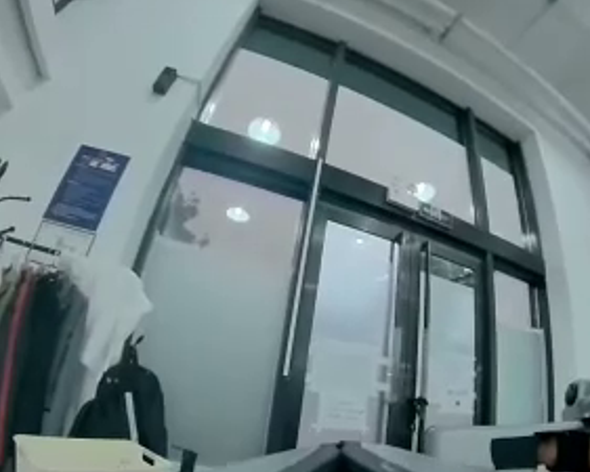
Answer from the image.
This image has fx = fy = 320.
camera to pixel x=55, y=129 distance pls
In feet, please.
5.2 feet

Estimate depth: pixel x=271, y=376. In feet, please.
5.6 feet

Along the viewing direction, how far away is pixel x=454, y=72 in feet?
10.4 feet

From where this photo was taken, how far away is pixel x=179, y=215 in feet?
6.5 feet

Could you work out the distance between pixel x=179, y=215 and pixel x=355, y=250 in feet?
3.9 feet

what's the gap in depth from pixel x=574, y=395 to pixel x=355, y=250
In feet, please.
6.7 feet

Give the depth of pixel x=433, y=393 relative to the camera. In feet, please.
6.2 feet

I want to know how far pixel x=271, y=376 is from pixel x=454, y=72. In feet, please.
11.7 feet

